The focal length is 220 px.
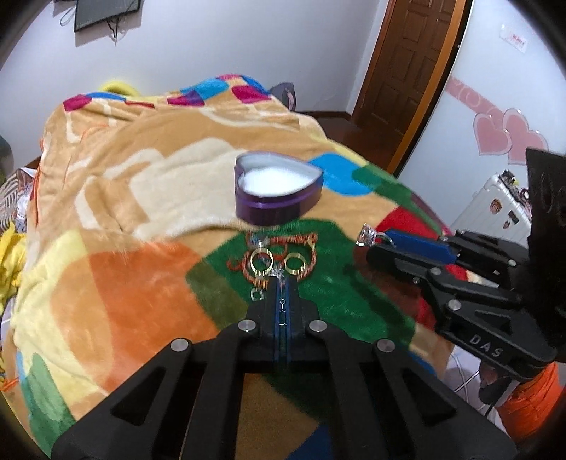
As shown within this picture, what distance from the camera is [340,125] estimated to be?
74.98 inches

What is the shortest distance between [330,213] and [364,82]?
211.7cm

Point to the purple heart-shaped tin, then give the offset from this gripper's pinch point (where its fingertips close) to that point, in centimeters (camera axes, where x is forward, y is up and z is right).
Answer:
(277,205), offset (6.2, 5.5, -0.5)

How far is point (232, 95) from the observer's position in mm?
597

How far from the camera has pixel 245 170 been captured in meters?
0.240

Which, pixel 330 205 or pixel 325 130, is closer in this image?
pixel 330 205

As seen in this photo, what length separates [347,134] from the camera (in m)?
1.789

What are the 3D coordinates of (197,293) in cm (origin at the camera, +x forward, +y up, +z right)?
(13.8, -4.5, -5.9)

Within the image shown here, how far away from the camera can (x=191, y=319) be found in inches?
4.68

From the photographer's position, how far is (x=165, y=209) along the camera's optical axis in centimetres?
20.8

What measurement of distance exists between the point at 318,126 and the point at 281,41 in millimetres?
1161

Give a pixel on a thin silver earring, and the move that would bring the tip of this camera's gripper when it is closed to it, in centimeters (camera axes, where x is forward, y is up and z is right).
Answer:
[282, 307], offset (-3.4, -0.2, 0.0)

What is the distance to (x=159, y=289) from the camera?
12.5cm

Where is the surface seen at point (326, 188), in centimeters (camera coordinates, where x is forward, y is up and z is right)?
(26.9, 5.0, 5.4)

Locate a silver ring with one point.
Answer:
(368, 236)

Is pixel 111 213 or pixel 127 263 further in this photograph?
pixel 111 213

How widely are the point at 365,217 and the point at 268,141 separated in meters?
0.196

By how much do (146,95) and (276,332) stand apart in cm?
147.5

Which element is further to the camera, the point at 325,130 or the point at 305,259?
the point at 325,130

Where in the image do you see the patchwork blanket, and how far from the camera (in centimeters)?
[141,283], 12.7 centimeters

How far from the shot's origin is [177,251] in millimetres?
171
